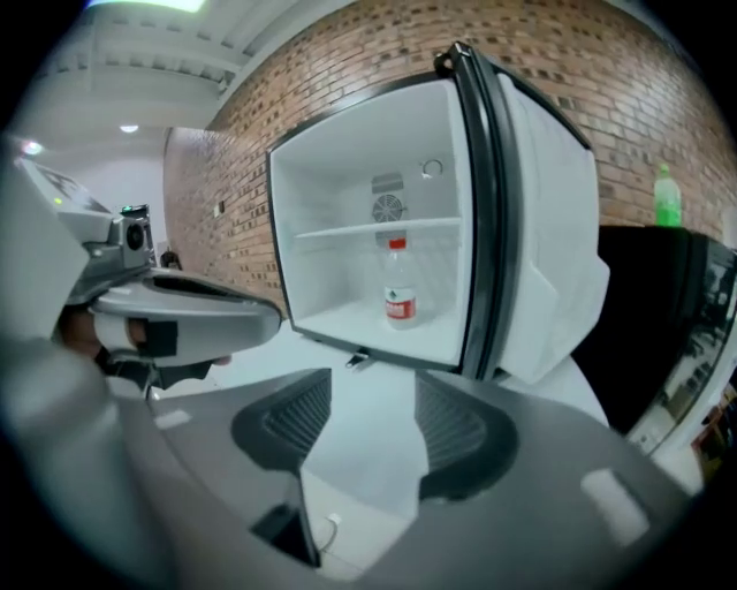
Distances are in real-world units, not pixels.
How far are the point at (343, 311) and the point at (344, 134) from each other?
approx. 40.7 centimeters
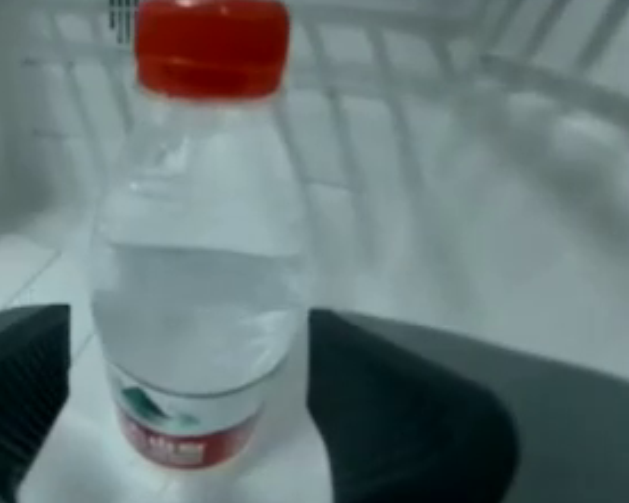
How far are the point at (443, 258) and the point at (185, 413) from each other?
approx. 16.6 centimeters
